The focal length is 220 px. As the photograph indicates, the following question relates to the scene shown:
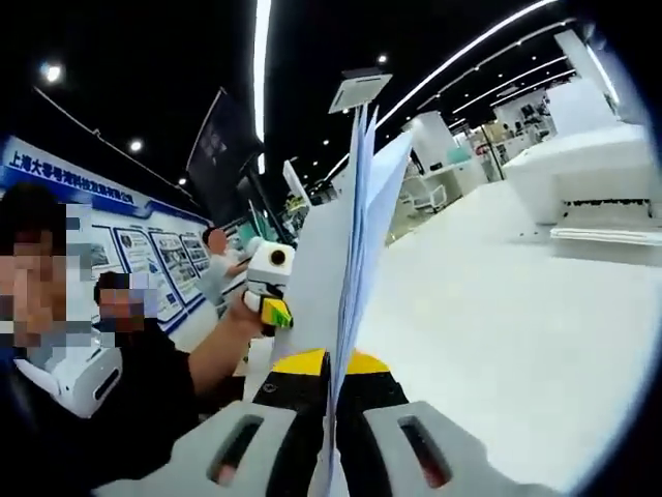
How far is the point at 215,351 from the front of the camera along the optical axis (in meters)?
0.36

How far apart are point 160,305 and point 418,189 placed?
384.1 cm

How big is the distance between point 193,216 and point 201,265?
159.1 centimetres

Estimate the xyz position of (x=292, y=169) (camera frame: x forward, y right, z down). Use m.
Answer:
(3.541, -0.651, -1.424)

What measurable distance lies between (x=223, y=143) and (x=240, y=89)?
82.43 inches

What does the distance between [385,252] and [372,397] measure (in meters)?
0.67

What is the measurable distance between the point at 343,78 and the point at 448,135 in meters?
3.85

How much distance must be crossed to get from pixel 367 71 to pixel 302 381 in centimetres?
350.5

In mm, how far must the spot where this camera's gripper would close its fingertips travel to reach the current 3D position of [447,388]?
144

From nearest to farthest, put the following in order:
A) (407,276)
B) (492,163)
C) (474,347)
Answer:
(474,347) < (407,276) < (492,163)

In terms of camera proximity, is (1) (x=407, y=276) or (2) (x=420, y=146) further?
(2) (x=420, y=146)

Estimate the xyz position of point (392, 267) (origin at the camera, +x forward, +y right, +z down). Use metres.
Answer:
(0.561, 0.166, 0.042)

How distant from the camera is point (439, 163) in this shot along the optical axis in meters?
4.83

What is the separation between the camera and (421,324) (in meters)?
0.29

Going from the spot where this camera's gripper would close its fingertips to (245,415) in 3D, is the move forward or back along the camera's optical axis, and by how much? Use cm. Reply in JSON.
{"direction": "back", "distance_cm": 7.7}

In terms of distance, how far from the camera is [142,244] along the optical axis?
5.925ft

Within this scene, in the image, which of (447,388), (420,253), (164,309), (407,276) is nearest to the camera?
(447,388)

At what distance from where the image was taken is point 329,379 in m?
0.09

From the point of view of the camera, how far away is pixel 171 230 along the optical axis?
2821mm

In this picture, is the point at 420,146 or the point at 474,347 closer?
the point at 474,347

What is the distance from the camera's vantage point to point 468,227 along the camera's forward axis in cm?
52.4

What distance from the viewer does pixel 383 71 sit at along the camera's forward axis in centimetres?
236.6

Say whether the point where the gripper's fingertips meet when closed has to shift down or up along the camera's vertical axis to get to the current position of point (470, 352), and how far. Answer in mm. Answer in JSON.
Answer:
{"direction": "down", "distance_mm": 60}

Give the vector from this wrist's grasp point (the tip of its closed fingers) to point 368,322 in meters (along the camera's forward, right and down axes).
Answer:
(0.250, 0.059, 0.073)

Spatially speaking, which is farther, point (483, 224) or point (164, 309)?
point (164, 309)

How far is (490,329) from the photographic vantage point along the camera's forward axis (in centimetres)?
20.0

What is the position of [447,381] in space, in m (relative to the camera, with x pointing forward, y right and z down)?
(0.176, 0.124, 0.137)
